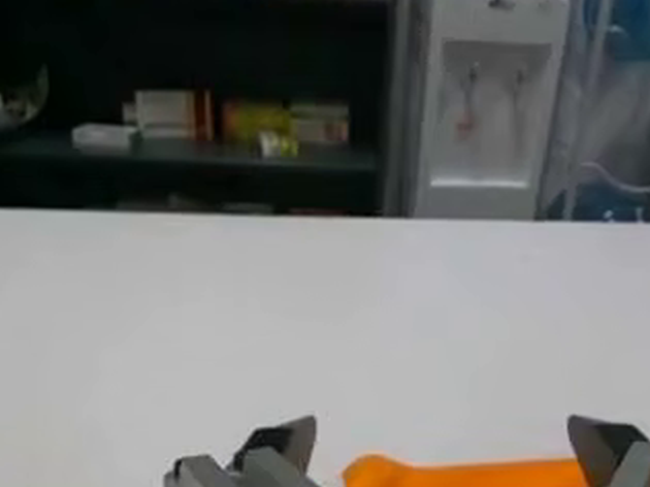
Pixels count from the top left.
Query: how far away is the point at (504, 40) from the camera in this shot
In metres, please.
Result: The depth is 1.377 m.
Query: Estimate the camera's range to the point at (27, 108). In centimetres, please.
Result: Approximately 169.1 cm.
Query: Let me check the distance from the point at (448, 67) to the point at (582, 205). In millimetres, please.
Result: 585 mm or so.
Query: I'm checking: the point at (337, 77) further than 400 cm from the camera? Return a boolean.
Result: false
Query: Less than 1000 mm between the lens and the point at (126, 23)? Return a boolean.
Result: false
